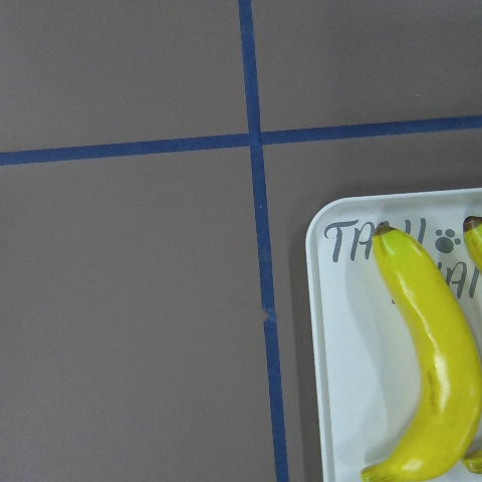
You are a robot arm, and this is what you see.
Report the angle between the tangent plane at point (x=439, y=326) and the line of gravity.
approx. 83 degrees
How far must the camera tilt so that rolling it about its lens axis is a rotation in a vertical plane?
approx. 85 degrees
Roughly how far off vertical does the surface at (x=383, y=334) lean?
approx. 88 degrees
